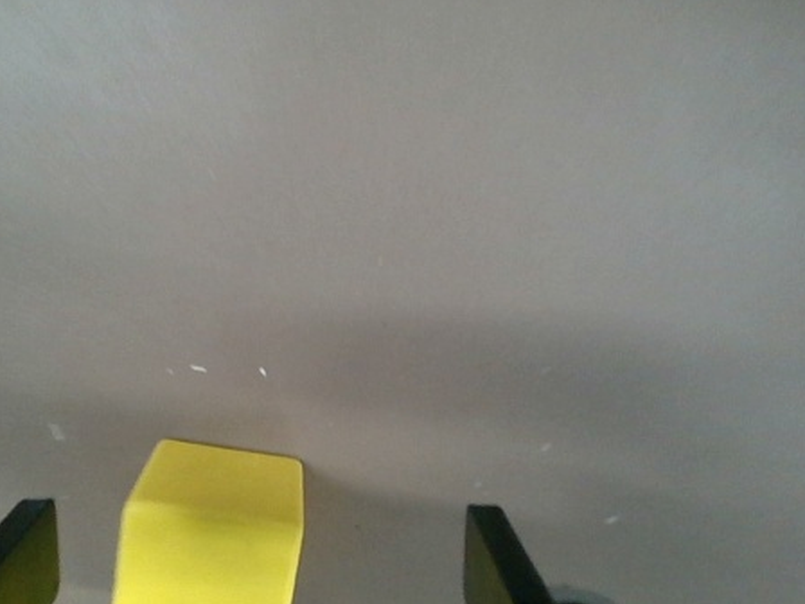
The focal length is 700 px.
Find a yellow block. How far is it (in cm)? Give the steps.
Pixel: (209, 586)
Endpoints: (118, 549), (298, 575)
Apparent size = √((298 - 118)² + (575 - 549)²) = 182 px
Real size ≈ 5.1 cm
Depth = focal length · real size / apparent size = 700 · 5.1 / 182 = 19.6 cm
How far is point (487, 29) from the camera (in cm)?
22.0
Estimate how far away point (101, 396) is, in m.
0.236
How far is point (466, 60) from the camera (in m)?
0.221
